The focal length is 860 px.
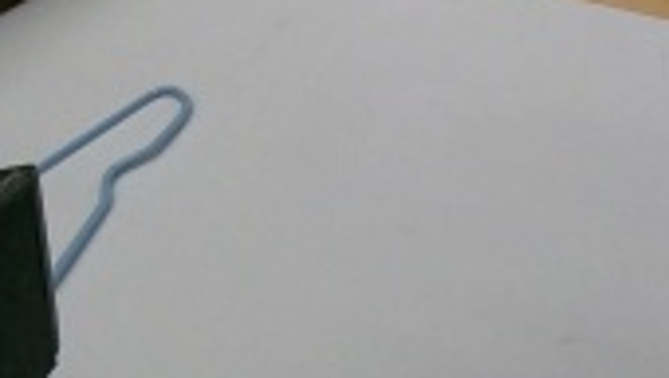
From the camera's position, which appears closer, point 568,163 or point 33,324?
point 33,324

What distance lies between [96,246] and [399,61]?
176 mm

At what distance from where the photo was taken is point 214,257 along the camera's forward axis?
0.34m

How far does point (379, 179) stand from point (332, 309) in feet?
0.24

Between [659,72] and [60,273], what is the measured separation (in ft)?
0.92

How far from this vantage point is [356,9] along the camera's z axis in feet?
1.58

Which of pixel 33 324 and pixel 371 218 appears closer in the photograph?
pixel 33 324

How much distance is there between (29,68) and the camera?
475mm

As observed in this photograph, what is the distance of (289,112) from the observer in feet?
1.34

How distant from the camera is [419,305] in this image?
0.30 meters

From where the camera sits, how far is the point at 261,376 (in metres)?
0.29

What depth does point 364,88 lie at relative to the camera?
0.42 m

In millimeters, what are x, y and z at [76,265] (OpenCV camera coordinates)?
(-101, 30, 345)

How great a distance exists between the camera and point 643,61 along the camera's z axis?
1.328ft

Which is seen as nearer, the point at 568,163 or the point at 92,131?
the point at 568,163

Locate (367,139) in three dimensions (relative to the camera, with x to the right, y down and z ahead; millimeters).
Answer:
(16, -22, 385)

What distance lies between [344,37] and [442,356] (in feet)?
0.73

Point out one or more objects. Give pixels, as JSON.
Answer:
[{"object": "hanger", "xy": [112, 159]}]
